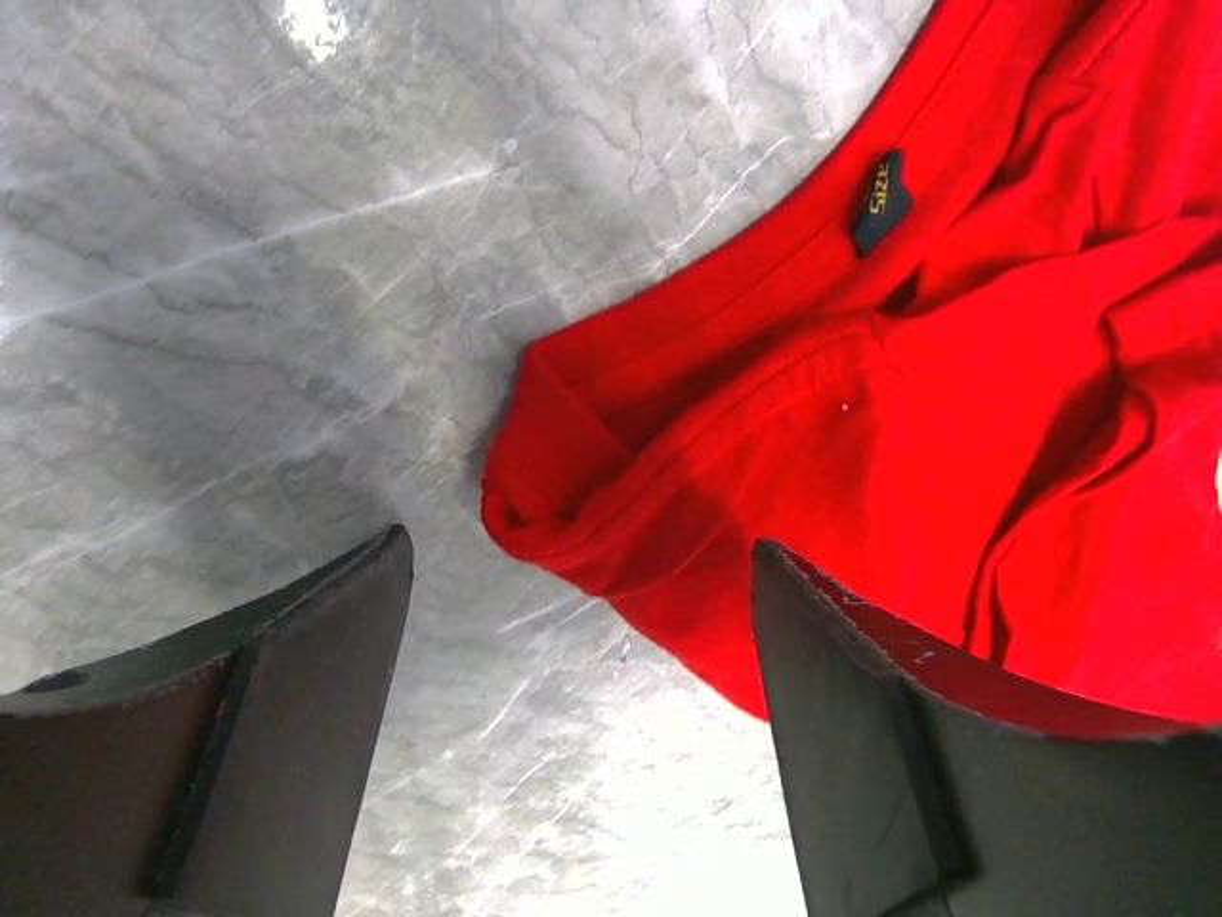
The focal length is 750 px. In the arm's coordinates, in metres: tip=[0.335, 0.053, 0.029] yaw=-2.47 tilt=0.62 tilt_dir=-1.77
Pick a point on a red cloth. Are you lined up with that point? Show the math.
Red cloth: pixel (969, 415)
Going straight down, the gripper lands at: (578, 552)
Gap right in the picture ≈ 0.108 m
Gap up in the picture ≈ 0.009 m
Picture right, in the arm's axes = (cos(yaw), sin(yaw)) = (cos(-2.47), sin(-2.47)) = (-0.783, -0.622)
Picture up, in the arm's axes = (-sin(yaw), cos(yaw)) = (0.622, -0.783)
Move = gap right · picture right + gap up · picture up = 0.108 · (-0.783, -0.622) + 0.009 · (0.622, -0.783) = (-0.079, -0.074) m
Goal = tip + move = (0.335, 0.053) + (-0.079, -0.074) = (0.256, -0.021) m
Length of the move = √((-0.079)² + (-0.074)²) = 0.108 m
Lined up (within 0.02 m)? 0.108 ≥ 0.02, so no
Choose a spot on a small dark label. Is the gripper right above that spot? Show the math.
Small dark label: pixel (888, 201)
Going straight down, the gripper lands at: (578, 552)
Gap right in the picture ≈ 0.074 m
Gap up in the picture ≈ 0.061 m
Picture right, in the arm's axes = (cos(yaw), sin(yaw)) = (cos(-2.47), sin(-2.47)) = (-0.783, -0.622)
Picture up, in the arm's axes = (-sin(yaw), cos(yaw)) = (0.622, -0.783)
Move = gap right · picture right + gap up · picture up = 0.074 · (-0.783, -0.622) + 0.061 · (0.622, -0.783) = (-0.020, -0.094) m
Goal = tip + move = (0.335, 0.053) + (-0.020, -0.094) = (0.315, -0.041) m
Length of the move = √((-0.020)² + (-0.094)²) = 0.096 m
Lined up (within 0.02 m)? 0.096 ≥ 0.02, so no
